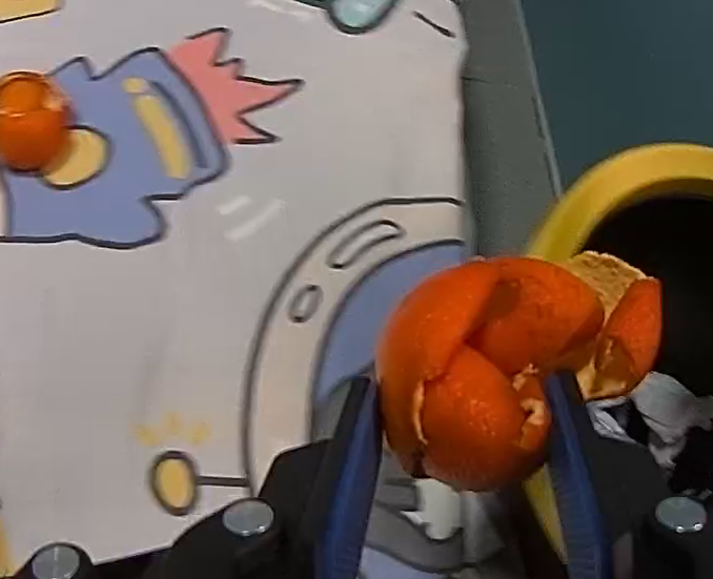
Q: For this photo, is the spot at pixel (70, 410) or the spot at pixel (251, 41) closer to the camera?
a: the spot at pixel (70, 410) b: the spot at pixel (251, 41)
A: a
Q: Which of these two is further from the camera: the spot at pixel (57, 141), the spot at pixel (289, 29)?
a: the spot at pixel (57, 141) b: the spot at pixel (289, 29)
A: b
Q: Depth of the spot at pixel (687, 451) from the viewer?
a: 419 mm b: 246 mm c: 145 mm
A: a
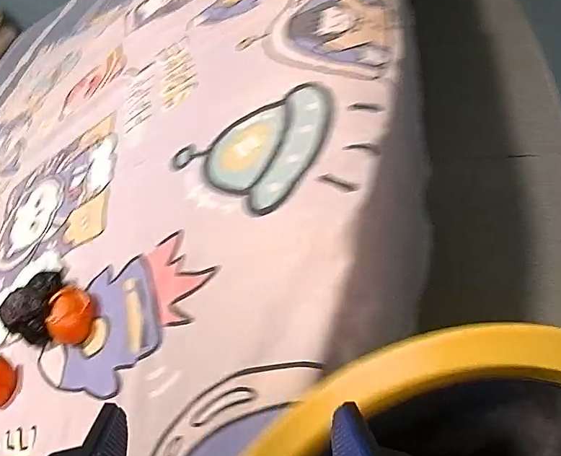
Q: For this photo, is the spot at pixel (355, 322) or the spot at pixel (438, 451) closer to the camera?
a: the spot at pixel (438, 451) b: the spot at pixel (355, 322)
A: a
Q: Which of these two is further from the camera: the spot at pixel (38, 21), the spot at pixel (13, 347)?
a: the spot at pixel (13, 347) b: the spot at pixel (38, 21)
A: b
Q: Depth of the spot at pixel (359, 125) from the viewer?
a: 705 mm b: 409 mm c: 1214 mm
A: b
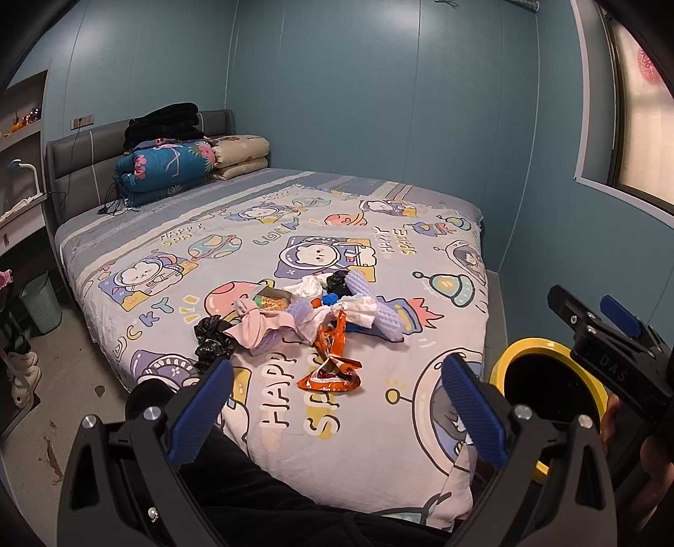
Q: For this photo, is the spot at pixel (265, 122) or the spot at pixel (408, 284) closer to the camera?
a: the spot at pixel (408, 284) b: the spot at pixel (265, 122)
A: a
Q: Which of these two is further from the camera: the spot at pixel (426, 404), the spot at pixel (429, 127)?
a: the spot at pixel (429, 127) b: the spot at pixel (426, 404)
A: a
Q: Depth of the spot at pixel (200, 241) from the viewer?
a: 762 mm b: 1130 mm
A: a
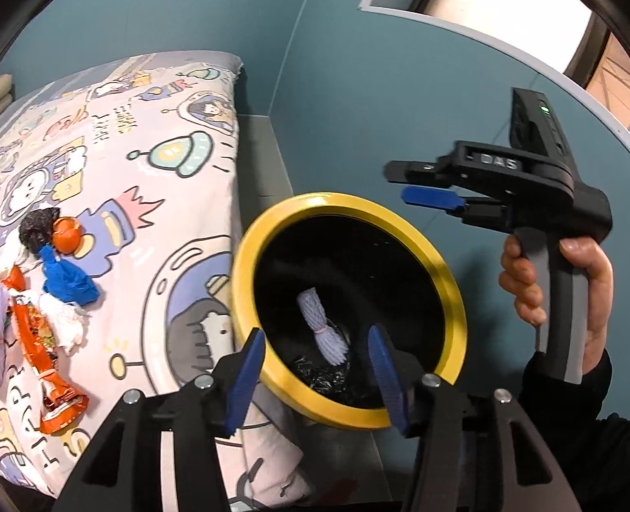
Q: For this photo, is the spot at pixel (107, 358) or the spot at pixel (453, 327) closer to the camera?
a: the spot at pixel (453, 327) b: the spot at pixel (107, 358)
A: b
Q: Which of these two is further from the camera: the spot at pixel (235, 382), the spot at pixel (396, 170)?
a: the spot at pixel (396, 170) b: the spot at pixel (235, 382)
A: a
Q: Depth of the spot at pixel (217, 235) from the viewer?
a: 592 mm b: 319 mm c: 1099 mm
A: b
